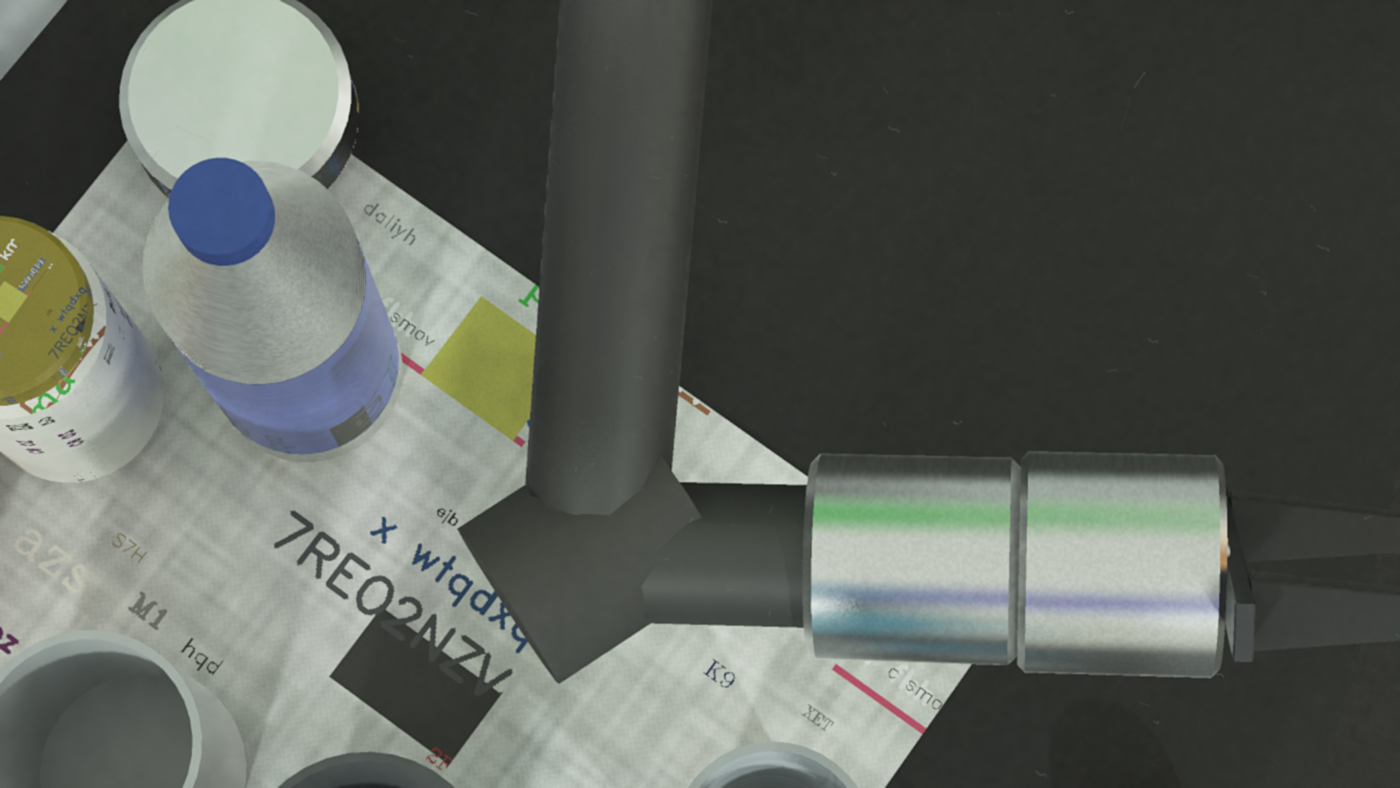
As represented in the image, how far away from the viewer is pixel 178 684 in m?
0.929

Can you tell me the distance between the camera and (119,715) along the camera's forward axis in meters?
1.022

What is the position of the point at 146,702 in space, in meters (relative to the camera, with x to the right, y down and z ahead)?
(-0.199, 0.111, 1.023)

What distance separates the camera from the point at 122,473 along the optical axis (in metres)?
1.045

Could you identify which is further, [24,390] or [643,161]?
[24,390]

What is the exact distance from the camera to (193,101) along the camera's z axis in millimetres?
1040

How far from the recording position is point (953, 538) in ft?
2.851

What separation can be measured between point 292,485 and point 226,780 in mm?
120

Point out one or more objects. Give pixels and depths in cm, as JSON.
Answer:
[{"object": "bottle", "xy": [274, 307], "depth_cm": 88.1}]

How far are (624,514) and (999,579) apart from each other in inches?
4.65

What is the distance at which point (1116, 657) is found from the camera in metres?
0.874

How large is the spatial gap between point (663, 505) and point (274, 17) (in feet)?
0.910

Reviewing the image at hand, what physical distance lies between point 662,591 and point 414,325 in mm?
211

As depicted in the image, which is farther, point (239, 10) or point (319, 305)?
point (239, 10)

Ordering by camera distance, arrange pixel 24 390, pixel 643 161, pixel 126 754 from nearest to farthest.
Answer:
pixel 643 161, pixel 24 390, pixel 126 754

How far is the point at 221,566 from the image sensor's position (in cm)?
103.8

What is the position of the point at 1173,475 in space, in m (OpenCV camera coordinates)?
(0.145, 0.025, 0.873)

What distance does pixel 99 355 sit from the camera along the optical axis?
3.076ft
